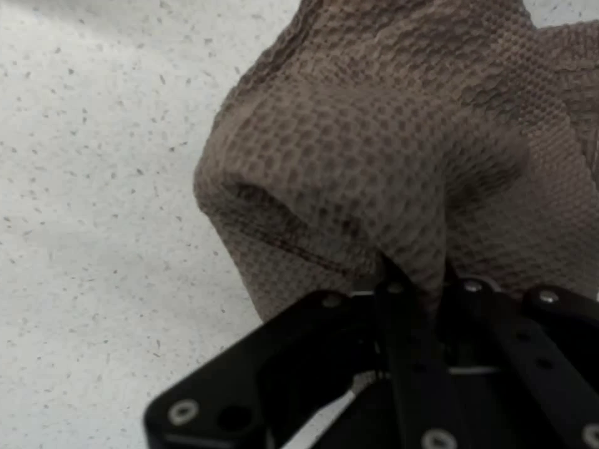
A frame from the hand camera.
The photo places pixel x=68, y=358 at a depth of 27.1 cm.
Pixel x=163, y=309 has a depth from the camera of 24.9 cm.
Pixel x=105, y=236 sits 23.4 cm from the camera.
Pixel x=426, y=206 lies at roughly 12.3 cm from the camera.
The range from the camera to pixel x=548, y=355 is 8.7 cm.
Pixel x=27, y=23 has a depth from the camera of 19.3 cm.
